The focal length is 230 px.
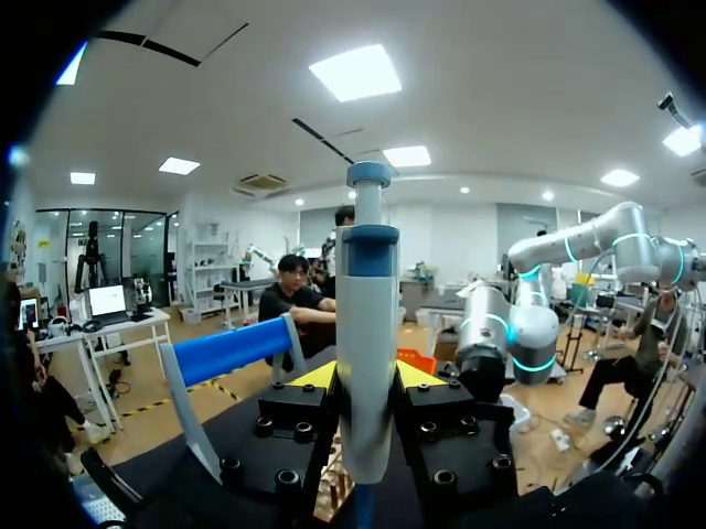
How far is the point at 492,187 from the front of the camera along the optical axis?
373.6 centimetres

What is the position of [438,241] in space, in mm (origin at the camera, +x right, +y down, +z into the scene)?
(1708, -778, 5161)

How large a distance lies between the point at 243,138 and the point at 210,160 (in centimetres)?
89.8

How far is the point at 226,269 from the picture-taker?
14.881 feet

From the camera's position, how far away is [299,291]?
1684mm

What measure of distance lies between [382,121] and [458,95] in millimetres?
903

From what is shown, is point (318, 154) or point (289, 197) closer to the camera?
point (318, 154)

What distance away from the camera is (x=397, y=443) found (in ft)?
1.363

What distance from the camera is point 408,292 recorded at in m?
4.014

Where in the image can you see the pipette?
(364, 320)

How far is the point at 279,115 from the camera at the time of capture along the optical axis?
188.7 cm

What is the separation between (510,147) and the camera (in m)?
2.249

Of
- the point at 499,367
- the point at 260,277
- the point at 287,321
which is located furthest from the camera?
the point at 260,277

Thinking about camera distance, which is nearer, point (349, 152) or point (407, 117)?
point (407, 117)

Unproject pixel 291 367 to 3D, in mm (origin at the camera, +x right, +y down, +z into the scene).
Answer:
(-533, 678, 1579)

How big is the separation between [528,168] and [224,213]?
587.9cm

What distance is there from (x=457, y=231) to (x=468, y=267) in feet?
2.782

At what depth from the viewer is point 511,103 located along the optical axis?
1.398 m
